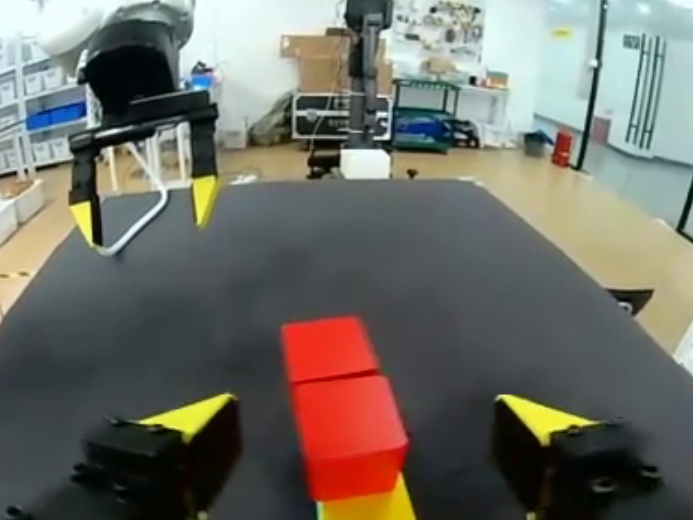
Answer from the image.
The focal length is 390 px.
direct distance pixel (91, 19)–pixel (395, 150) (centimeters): 389.9
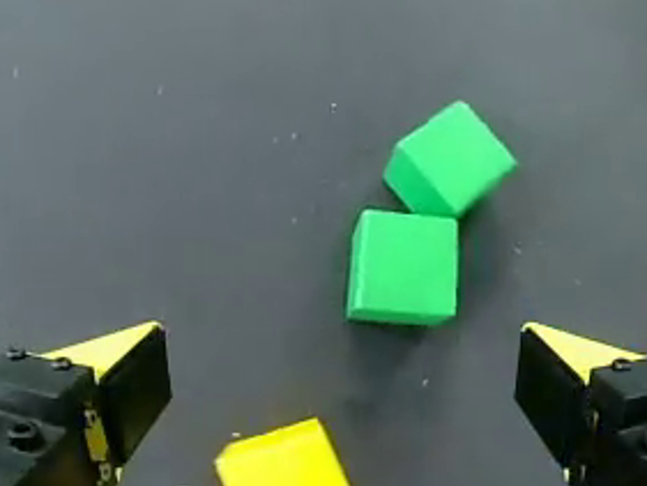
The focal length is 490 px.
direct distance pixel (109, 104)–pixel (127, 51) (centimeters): 2.7
